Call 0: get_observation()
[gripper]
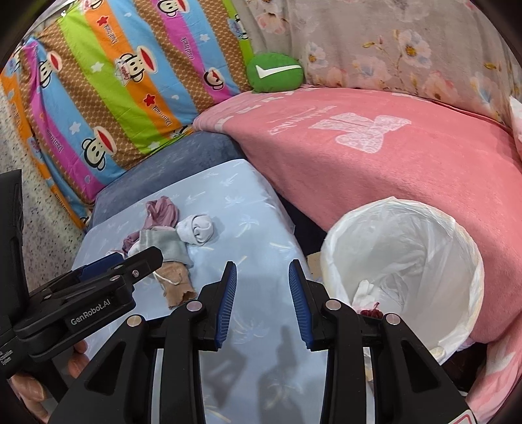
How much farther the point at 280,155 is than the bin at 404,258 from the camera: 212 mm.
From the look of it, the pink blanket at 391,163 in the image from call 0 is 303 mm from the camera.
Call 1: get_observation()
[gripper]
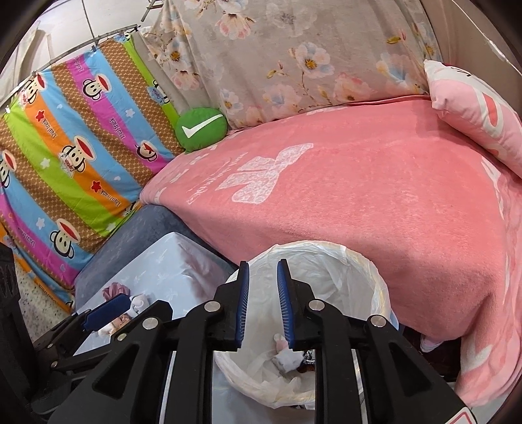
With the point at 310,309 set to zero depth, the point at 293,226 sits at 258 mm.
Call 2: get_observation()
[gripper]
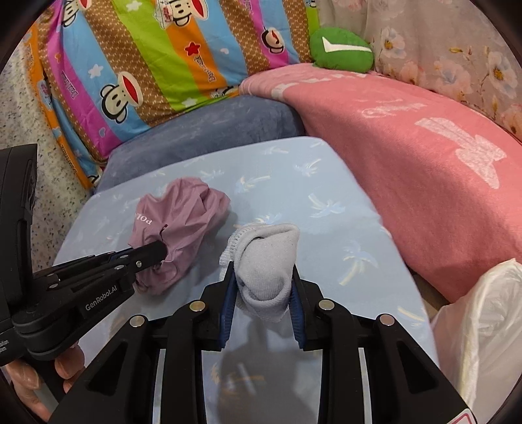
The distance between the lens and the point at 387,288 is 154 mm.
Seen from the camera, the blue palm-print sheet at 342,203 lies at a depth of 238 mm.
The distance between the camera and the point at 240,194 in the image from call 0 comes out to 416 mm.
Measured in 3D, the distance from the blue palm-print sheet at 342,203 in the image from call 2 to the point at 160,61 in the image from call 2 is 826 mm.
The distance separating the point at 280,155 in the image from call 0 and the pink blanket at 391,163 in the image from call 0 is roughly 303 mm.
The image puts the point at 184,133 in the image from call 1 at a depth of 1148 mm.
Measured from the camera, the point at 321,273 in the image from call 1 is 337 mm away.
